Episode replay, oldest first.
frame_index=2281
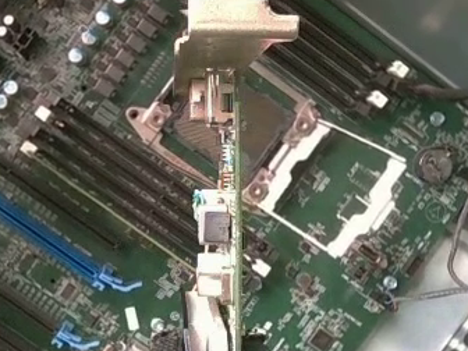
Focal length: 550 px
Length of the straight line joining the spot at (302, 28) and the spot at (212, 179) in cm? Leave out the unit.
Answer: 10.1
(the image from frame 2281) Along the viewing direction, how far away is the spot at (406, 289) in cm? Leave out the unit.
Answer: 34.3
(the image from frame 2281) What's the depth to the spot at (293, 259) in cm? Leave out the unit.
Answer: 32.9
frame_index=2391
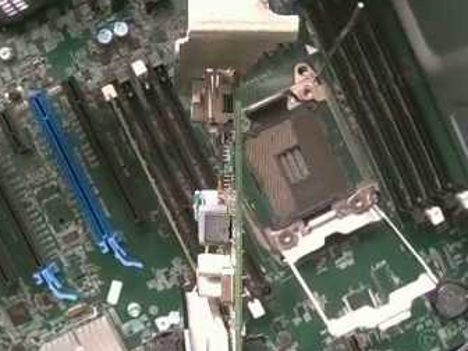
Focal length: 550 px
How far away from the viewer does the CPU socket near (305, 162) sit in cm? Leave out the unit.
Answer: 32.5
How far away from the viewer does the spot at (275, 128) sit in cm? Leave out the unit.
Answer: 32.2
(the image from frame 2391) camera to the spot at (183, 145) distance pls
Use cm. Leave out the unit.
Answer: 31.4
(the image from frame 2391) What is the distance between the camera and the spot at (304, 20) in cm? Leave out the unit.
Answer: 32.5
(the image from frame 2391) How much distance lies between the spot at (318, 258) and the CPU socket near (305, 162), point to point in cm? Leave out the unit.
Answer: 5.7
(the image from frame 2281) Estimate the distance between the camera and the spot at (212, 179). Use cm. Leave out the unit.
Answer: 32.1
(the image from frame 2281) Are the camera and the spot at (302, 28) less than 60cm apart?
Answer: yep
